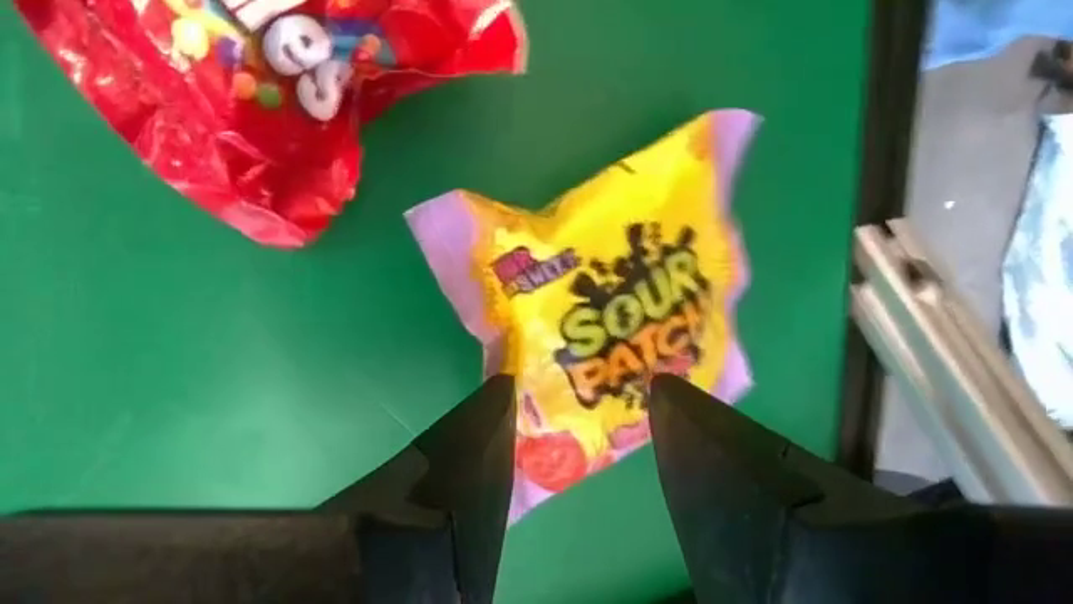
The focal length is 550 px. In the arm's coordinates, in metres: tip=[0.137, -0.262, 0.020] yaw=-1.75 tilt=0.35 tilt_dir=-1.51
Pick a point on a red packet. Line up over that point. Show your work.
Red packet: pixel (287, 101)
Where the gripper would land: (581, 392)
Error right in the image ≈ -0.051 m
Error up in the image ≈ 0.056 m
Image right, in the arm's axes = (cos(yaw), sin(yaw)) = (cos(-1.75), sin(-1.75)) = (-0.178, -0.984)
Image up, in the arm's axes = (-sin(yaw), cos(yaw)) = (0.984, -0.178)
Move = error right * image right + error up * image up = -0.051 * (-0.178, -0.984) + 0.056 * (0.984, -0.178) = (0.064, 0.040) m
Target = tip + move = (0.137, -0.262) + (0.064, 0.040) = (0.201, -0.222) m
Distance to move = sqrt(0.064^2 + 0.040^2) = 0.075 m
Lined up before the move (within 0.02 m)? 0.075 >= 0.02, so no
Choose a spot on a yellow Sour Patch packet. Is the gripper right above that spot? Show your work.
Yellow Sour Patch packet: pixel (621, 319)
Where the gripper would land: (581, 392)
Error right in the image ≈ 0.009 m
Error up in the image ≈ 0.015 m
Image right, in the arm's axes = (cos(yaw), sin(yaw)) = (cos(-1.75), sin(-1.75)) = (-0.178, -0.984)
Image up, in the arm's axes = (-sin(yaw), cos(yaw)) = (0.984, -0.178)
Move = error right * image right + error up * image up = 0.009 * (-0.178, -0.984) + 0.015 * (0.984, -0.178) = (0.013, -0.012) m
Target = tip + move = (0.137, -0.262) + (0.013, -0.012) = (0.150, -0.274) m
Distance to move = sqrt(0.013^2 + (-0.012)^2) = 0.018 m
Lined up (within 0.02 m)? 0.018 < 0.02, so yes
